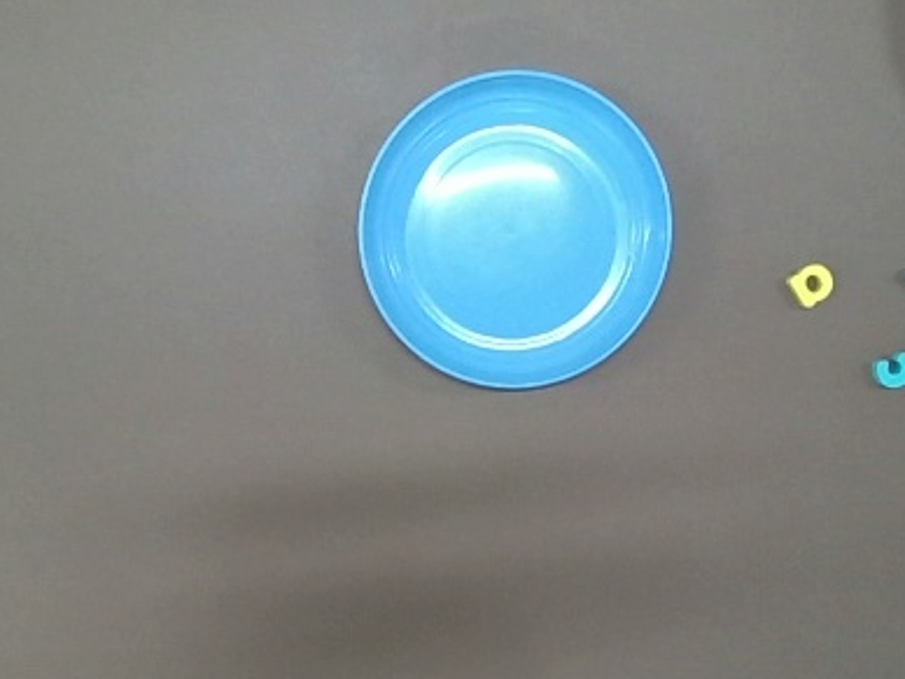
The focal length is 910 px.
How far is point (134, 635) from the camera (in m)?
0.628
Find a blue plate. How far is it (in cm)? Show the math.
Position in the image: (516, 222)
Endpoints: (404, 341), (626, 118)
Size in the image = sqrt((626 - 404)**2 + (341 - 118)**2) = 315 px
True size ~ 19.6 cm
Depth = focal length * true size / size in the image = 910 * 19.6 / 315 = 56.6 cm
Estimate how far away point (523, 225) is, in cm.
58.4
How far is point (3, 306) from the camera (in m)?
0.591
